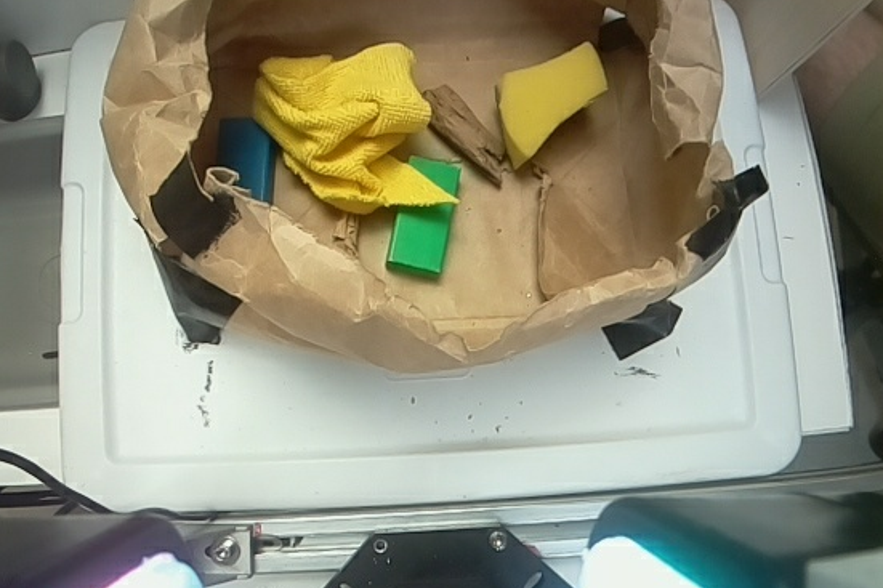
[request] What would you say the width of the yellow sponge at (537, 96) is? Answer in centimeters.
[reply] It measures about 3.4 cm.
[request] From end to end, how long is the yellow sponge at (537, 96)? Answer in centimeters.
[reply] Roughly 5.9 cm.
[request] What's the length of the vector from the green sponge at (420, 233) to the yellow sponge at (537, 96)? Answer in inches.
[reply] Somewhere around 3.5 in.
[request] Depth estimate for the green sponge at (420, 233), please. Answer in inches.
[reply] 11.0 in or so.
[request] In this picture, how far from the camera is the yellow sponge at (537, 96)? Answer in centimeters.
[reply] Maybe 26.3 cm.
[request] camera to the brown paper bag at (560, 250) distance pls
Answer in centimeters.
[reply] The camera is 28.3 cm from the brown paper bag at (560, 250).
